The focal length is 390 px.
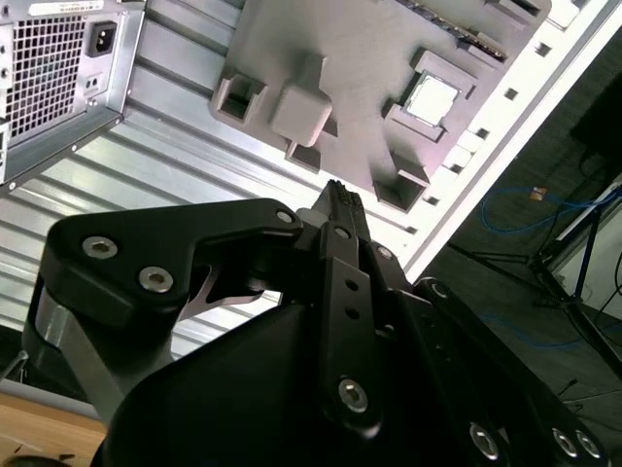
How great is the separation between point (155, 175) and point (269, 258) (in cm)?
32.5

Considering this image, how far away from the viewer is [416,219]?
1.344 feet

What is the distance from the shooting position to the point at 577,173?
4.158 ft

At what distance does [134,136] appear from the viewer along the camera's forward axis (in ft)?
1.22

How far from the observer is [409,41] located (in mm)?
313

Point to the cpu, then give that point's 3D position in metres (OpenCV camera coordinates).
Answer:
(430,100), at (0.102, -0.111, 0.325)

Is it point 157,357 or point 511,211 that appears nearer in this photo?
point 157,357

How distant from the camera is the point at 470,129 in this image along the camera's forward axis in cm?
35.7

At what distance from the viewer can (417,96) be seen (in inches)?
12.74

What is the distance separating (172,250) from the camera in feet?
0.27

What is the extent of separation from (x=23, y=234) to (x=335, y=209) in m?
0.45

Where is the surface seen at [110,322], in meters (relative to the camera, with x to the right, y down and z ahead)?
(-0.037, 0.017, 0.071)

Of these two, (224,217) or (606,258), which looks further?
(606,258)

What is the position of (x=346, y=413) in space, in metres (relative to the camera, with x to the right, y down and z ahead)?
(0.006, 0.029, 0.061)

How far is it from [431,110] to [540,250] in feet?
3.98

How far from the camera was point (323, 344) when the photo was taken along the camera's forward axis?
2.86 inches

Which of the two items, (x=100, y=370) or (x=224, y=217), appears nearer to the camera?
(x=100, y=370)

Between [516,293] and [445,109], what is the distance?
4.770 ft
